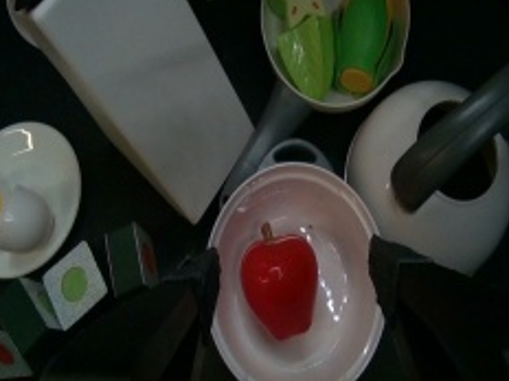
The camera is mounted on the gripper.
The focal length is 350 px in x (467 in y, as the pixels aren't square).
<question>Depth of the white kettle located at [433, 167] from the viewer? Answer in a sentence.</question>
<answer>From the lens, the white kettle located at [433, 167] is about 18.6 centimeters away.</answer>
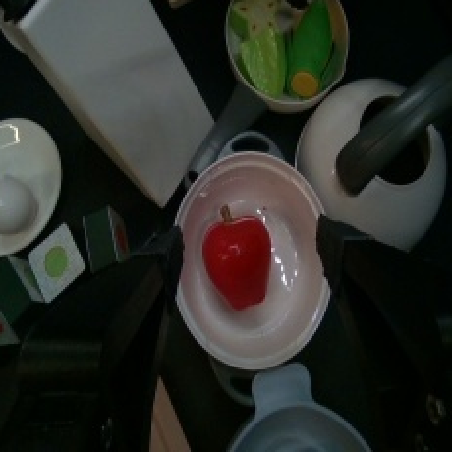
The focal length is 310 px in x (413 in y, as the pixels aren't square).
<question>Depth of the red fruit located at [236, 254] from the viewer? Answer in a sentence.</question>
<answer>From the lens, the red fruit located at [236, 254] is about 22.3 centimeters away.</answer>
